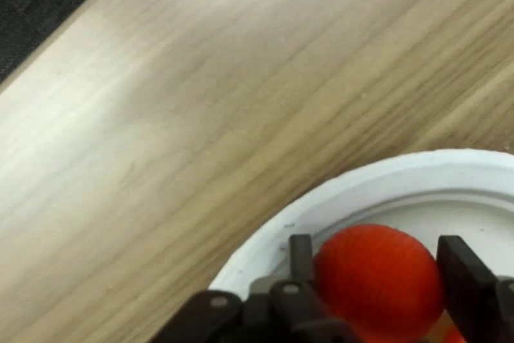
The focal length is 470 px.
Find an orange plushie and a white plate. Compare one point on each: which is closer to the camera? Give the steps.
Orange plushie: pixel (379, 287), depth ≈ 14.7 cm
White plate: pixel (456, 171), depth ≈ 17.9 cm
Comparison: 14.7 < 17.9
Closer to the camera: orange plushie
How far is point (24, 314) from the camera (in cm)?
19.8
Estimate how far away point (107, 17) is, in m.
0.174
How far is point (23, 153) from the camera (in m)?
0.183
